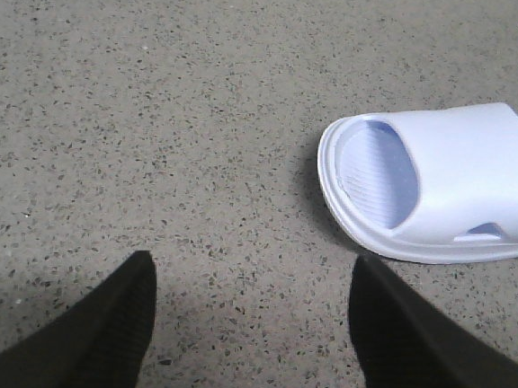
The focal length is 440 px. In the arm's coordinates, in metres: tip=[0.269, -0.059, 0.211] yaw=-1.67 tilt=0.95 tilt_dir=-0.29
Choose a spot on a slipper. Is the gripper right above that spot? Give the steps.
Slipper: at (445, 185)
Spot straight below the gripper: (187, 350)
Gap right in the image ~ 0.119 m
Gap up in the image ~ 0.080 m
Image right, in the arm's axes = (cos(yaw), sin(yaw)) = (cos(-1.67), sin(-1.67)) = (-0.099, -0.995)
Image up, in the arm's axes = (-sin(yaw), cos(yaw)) = (0.995, -0.099)
Move = gap right * image right + gap up * image up = 0.119 * (-0.099, -0.995) + 0.080 * (0.995, -0.099) = (0.068, -0.126) m
Target = tip + move = (0.269, -0.059) + (0.068, -0.126) = (0.337, -0.185) m
Distance to move = sqrt(0.068**2 + (-0.126)**2) = 0.143 m
Lined up (within 0.02 m)? 0.143 >= 0.02, so no
